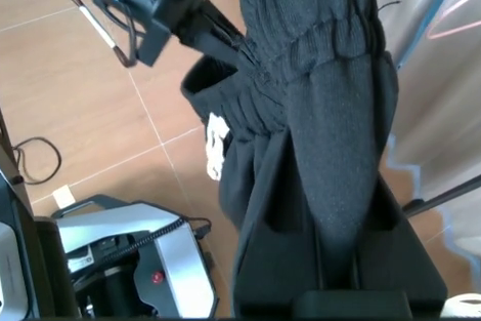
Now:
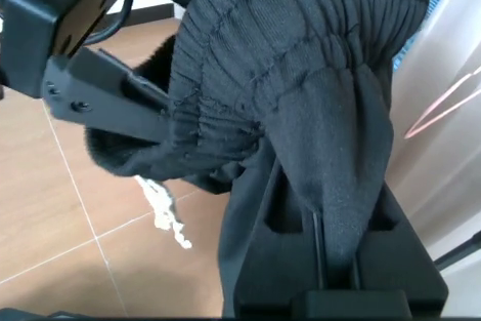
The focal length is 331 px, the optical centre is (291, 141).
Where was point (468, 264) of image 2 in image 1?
out of view
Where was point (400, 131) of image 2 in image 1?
[454, 49]
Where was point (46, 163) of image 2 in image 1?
[115, 77]
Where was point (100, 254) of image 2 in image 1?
[167, 158]
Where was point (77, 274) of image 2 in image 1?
[149, 173]
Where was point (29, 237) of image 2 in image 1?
[108, 141]
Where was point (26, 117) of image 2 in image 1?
[93, 33]
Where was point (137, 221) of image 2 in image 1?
[195, 131]
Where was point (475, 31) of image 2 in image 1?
out of view
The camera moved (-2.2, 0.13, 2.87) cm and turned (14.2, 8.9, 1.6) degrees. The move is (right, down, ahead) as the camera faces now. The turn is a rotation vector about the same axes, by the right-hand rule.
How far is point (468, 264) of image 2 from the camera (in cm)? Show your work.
Match in image 1: out of view, so can't triangulate
Estimated depth ~ 97.0 cm
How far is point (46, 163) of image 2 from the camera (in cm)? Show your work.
Match in image 1: (115, 77)
Lens distortion: small
With the camera's turn undone = (115, 77) rotated by (-14.2, -8.9, -1.6) degrees = (45, 164)
Shift in x = 45 - 46 = -1 px, too small to triangulate
Estimated depth ~ 122.7 cm
